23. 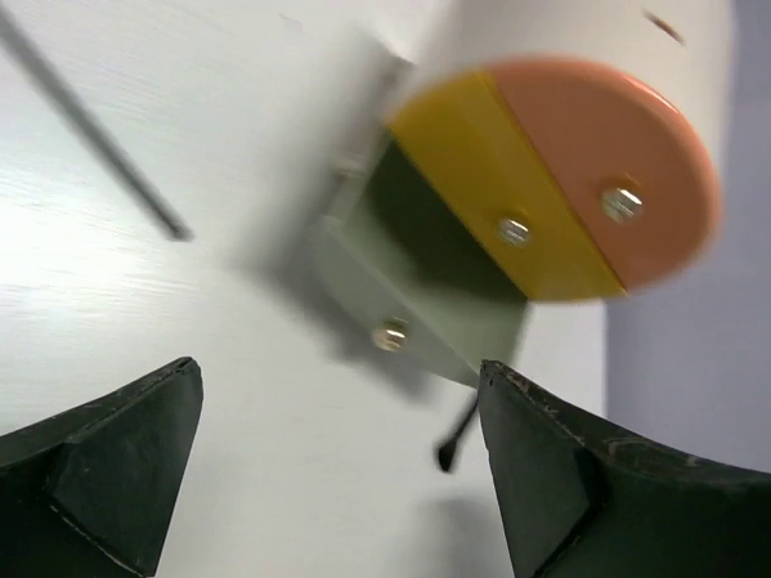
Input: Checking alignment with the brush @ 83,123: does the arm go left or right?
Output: Left
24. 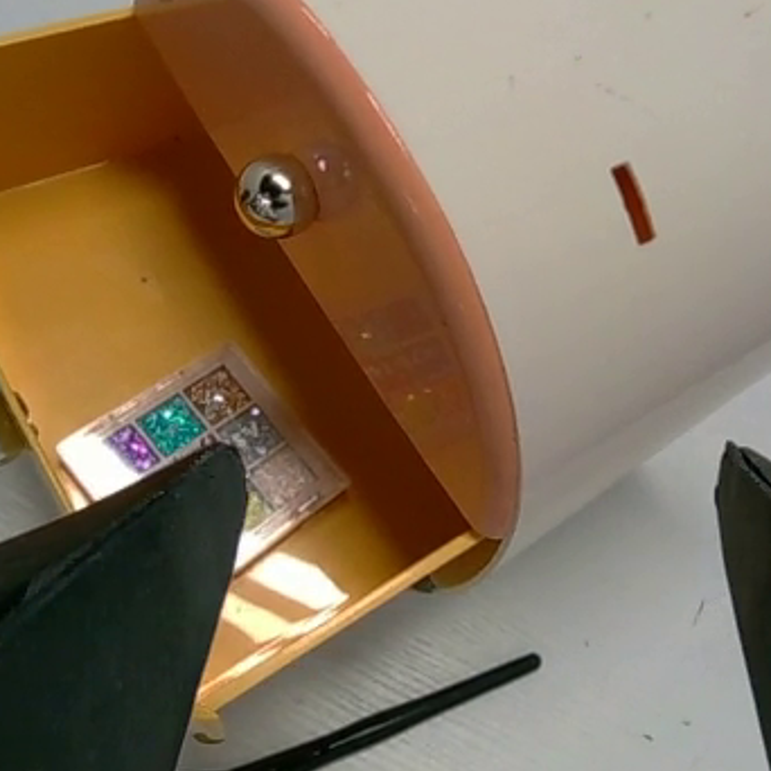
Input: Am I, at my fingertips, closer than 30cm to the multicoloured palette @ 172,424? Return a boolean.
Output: True
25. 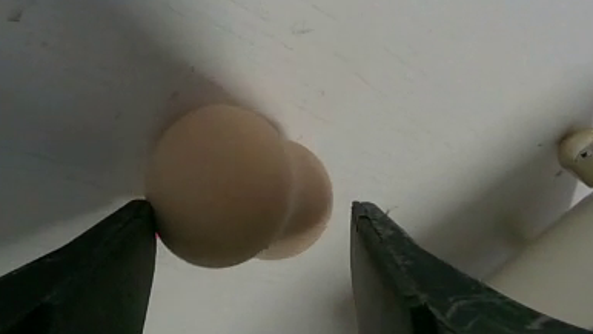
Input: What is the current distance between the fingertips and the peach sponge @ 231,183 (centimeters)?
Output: Around 1.5cm
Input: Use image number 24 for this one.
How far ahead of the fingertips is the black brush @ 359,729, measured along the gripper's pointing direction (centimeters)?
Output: Around 3.8cm
